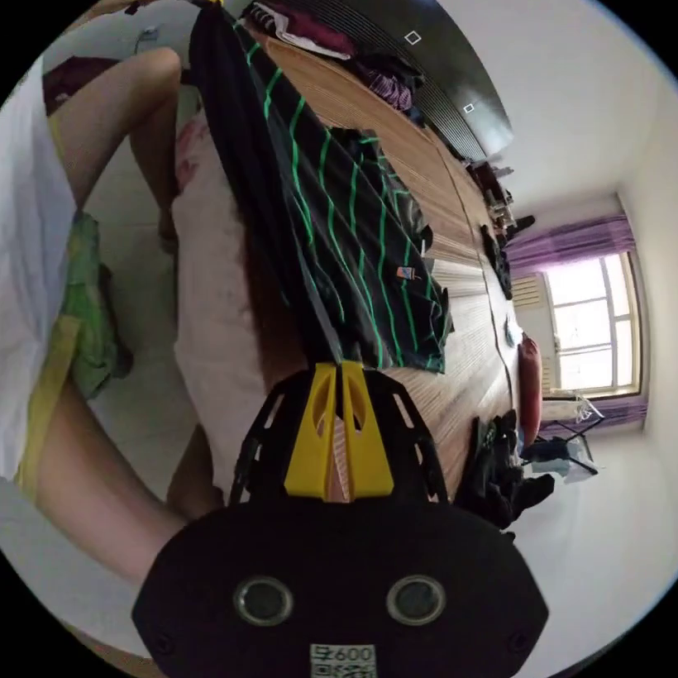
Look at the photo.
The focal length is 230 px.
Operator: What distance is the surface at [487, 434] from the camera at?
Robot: 27.3 in.
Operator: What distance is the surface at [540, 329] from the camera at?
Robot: 135.1 in.
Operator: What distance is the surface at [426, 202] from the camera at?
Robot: 26.9 in.
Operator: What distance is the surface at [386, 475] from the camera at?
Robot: 2.4 in.
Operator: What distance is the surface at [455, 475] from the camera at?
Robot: 20.6 in.
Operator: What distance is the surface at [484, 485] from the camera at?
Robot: 21.1 in.
